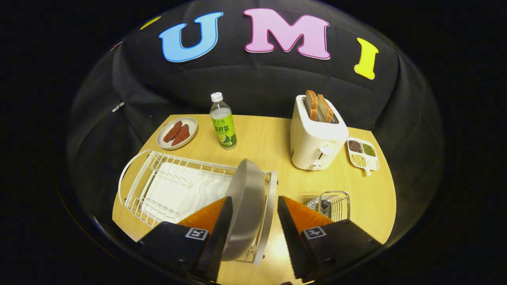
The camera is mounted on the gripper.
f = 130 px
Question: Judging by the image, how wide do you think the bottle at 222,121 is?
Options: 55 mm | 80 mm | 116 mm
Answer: 55 mm

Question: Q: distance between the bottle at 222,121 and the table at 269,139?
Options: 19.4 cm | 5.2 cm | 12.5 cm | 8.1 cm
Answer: 19.4 cm

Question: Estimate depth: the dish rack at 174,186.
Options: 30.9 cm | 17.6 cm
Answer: 30.9 cm

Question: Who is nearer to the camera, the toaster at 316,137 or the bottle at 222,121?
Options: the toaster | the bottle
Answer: the toaster

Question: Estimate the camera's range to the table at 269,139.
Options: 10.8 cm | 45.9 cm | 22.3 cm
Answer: 45.9 cm

